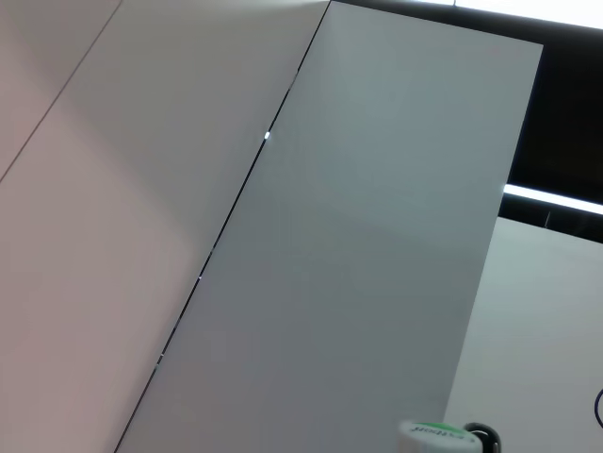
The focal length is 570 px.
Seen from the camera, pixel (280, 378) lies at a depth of 80.4 centimetres.
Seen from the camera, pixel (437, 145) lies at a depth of 94.0 centimetres.
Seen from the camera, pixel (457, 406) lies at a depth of 262.8 centimetres.
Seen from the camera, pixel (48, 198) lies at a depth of 56.3 centimetres.
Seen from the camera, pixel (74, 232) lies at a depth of 60.8 centimetres.
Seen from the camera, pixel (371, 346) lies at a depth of 80.9 centimetres.
